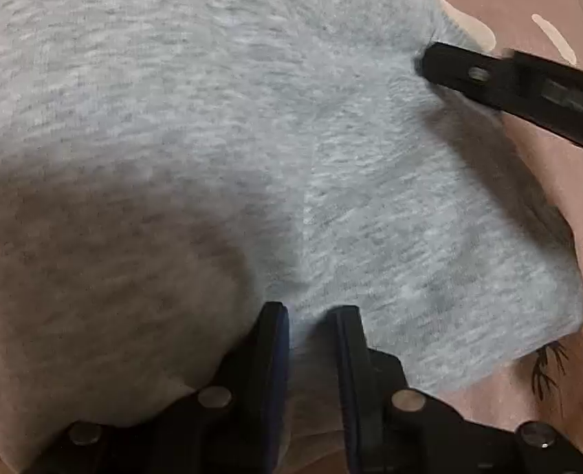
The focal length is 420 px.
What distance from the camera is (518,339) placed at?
0.13 metres

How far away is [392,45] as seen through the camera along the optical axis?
0.508ft

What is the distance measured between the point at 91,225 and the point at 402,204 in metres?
0.10

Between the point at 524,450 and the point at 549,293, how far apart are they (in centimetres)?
9.4

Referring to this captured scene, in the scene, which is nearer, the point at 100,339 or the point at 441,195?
the point at 100,339

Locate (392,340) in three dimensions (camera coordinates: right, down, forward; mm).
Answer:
(30, 31, 121)

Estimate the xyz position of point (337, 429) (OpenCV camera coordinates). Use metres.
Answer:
(0.013, 0.059, 0.118)

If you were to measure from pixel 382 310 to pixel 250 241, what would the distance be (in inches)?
1.82

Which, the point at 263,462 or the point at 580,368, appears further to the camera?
the point at 580,368

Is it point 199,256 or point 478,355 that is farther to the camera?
point 478,355

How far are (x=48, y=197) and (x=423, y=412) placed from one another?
0.09 m

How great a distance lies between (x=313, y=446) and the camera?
119mm

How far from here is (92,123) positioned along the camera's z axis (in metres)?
0.08

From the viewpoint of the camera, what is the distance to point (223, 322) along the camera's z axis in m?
0.10

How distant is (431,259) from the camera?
5.14 inches

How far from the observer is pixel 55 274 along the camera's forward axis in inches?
2.91

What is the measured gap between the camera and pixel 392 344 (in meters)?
0.12

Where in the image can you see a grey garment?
[193, 121]
